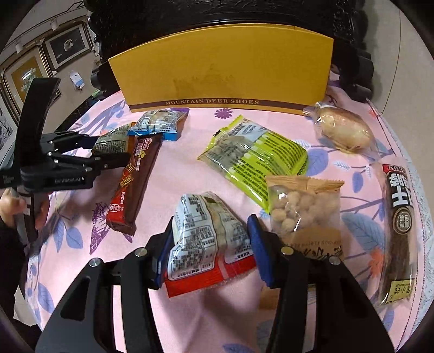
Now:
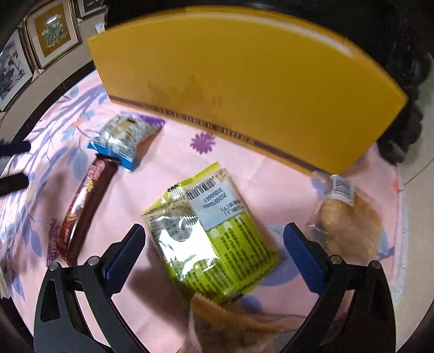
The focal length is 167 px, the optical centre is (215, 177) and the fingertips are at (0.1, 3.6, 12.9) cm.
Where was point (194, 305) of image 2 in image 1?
[269, 181]
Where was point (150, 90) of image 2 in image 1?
[175, 86]
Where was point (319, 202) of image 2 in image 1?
[316, 126]
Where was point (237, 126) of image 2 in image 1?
[246, 93]
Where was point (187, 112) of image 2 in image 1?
[207, 95]
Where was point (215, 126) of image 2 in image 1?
[229, 99]
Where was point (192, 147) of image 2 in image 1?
[216, 117]
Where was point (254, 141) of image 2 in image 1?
[258, 101]
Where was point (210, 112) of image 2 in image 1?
[226, 88]
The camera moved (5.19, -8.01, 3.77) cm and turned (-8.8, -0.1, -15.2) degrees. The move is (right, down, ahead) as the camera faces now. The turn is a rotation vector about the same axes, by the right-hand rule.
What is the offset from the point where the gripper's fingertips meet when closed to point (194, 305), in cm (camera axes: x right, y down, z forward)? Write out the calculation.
Same point in image 1: (269, 181)
Lens distortion: too large to triangulate
Estimated depth ≈ 7.7 cm
Right of the camera ≈ -1.3 cm
Down from the camera ≈ 7.6 cm
From the fingertips = (right, down, depth) - fingertips = (-1.3, 7.6, 7.7) - (0.1, 3.6, 12.9) = (-1.4, 4.0, -5.2) cm
Between the fingers? no
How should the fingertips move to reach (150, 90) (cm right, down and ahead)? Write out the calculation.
Same point in image 1: (175, 86)
Lens distortion: too large to triangulate
Estimated depth ≈ 15.1 cm
Right of the camera ≈ -7.0 cm
Down from the camera ≈ -9.3 cm
From the fingertips = (right, down, depth) - fingertips = (-7.0, -9.3, 15.1) - (0.1, 3.6, 12.9) = (-7.1, -12.9, 2.2) cm
Between the fingers? no
